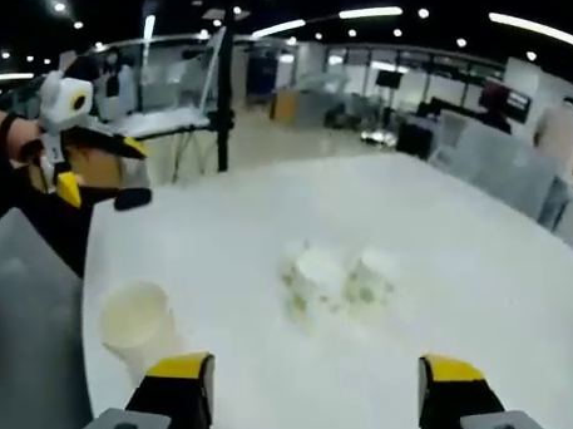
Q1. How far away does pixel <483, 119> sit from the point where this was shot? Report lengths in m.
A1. 1.61

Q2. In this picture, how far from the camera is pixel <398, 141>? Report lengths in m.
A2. 4.35

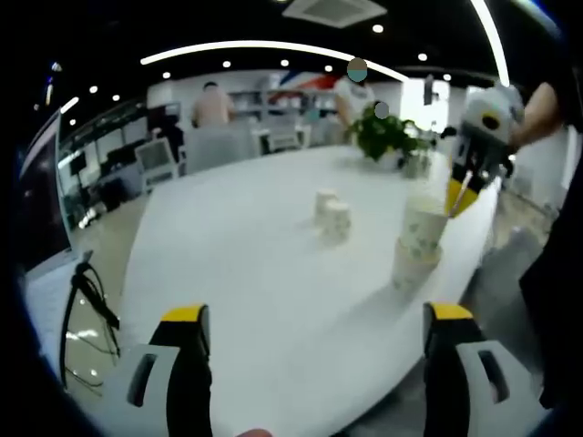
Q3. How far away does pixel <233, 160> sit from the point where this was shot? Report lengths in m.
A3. 1.07

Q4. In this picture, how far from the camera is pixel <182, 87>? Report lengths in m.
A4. 3.04

